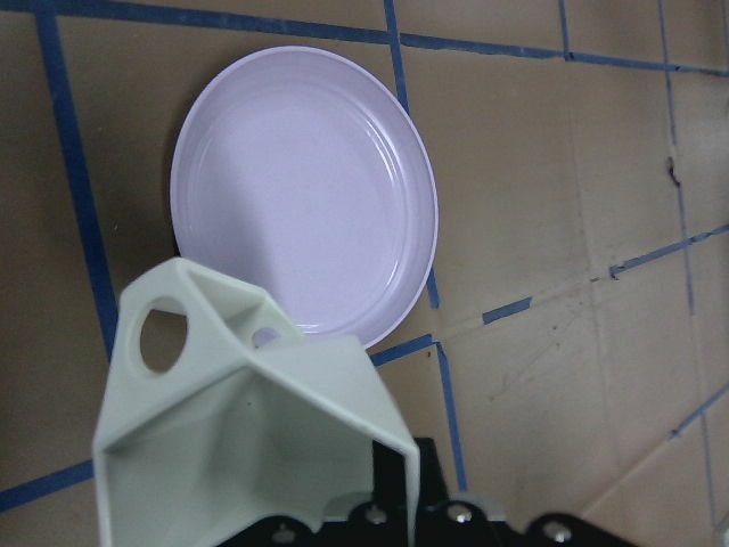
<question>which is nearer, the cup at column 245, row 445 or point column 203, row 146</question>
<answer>cup at column 245, row 445</answer>
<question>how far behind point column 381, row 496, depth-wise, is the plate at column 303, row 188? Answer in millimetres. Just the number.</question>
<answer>233</answer>
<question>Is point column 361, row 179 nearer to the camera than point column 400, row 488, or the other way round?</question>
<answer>point column 400, row 488</answer>
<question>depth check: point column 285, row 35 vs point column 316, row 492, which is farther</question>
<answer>point column 285, row 35</answer>
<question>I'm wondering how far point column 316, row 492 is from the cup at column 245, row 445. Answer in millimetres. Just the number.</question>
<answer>28</answer>
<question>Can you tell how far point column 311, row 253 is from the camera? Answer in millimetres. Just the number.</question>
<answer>358</answer>
